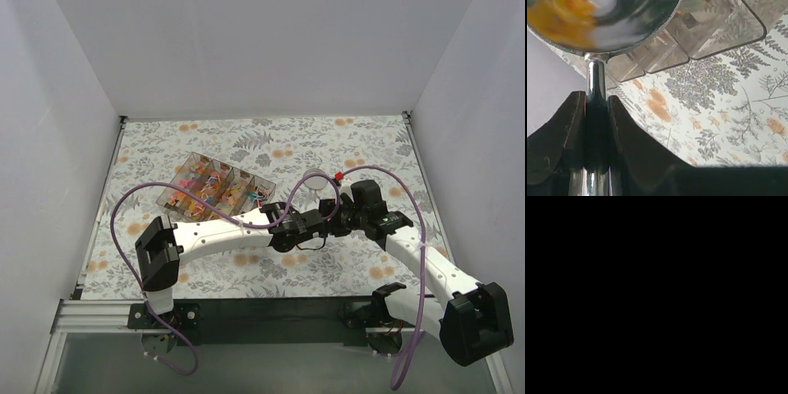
Camera-to-surface at (781, 147) range?
Answer:
That's 408 millimetres.
What's the distance between the surface at (560, 7) and the surface at (781, 147)?
Answer:
Roughly 341 millimetres.
I need to know: is the surface at (696, 26) nearer the camera than the surface at (694, 101) is? True or false?
Answer:
True.
In this picture, how far from the camera is the surface at (527, 60)?
Answer:
The depth is 752 millimetres.
does the surface at (560, 7) sit further than 200 millimetres away from the lens
True or false?
Answer:
False.
Report the depth value at the surface at (709, 140).
Answer:
Somewhere near 521 millimetres.
What's the camera depth reading for the surface at (770, 51)?
Answer:
Its depth is about 307 millimetres.
In the actual world, the surface at (694, 101) is how far from the surface at (527, 60)?
Answer:
Roughly 445 millimetres.
